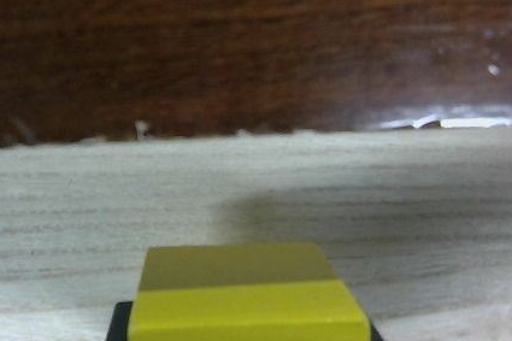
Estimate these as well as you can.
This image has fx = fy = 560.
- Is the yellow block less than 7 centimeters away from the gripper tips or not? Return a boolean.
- true
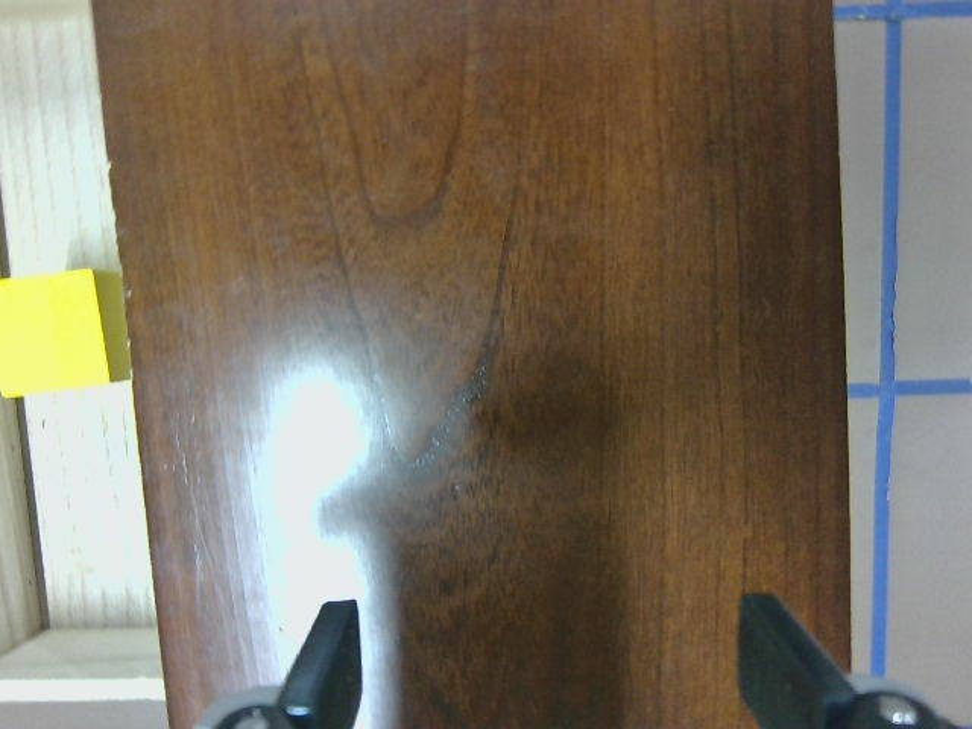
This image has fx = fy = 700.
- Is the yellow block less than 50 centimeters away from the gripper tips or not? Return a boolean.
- true
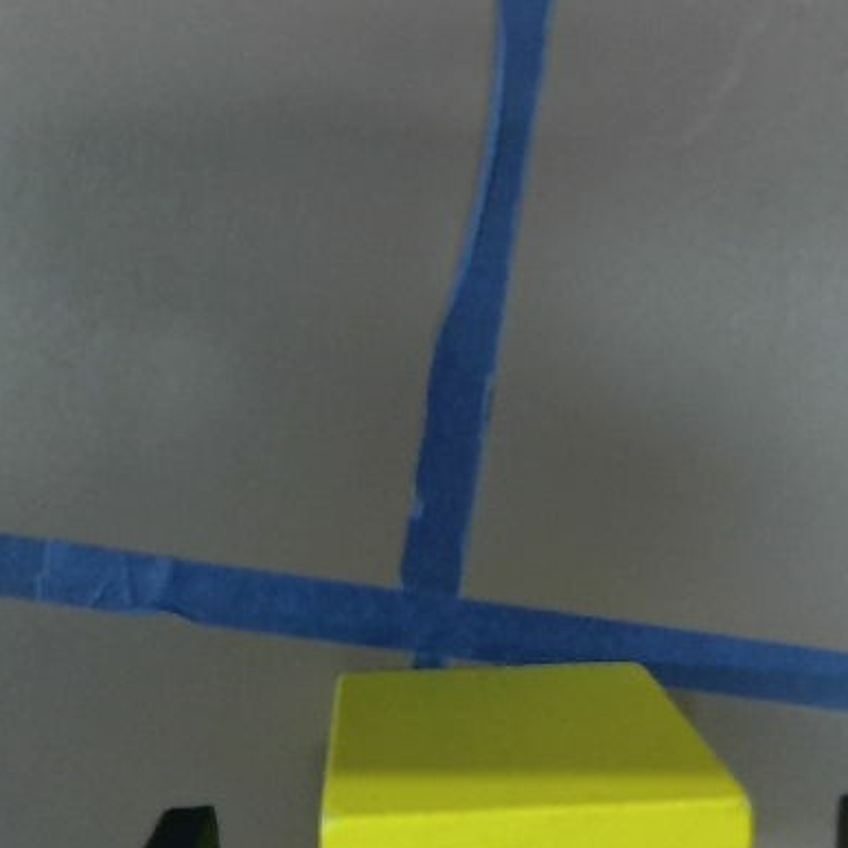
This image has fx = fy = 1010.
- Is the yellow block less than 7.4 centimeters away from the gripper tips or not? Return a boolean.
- true
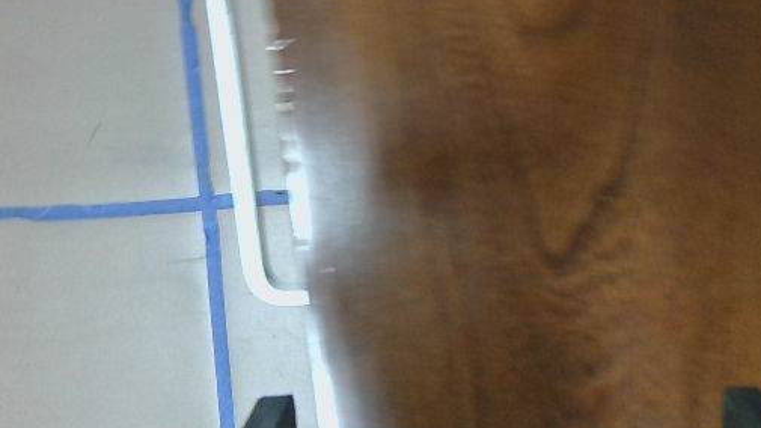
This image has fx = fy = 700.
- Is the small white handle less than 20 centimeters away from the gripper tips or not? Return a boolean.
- false
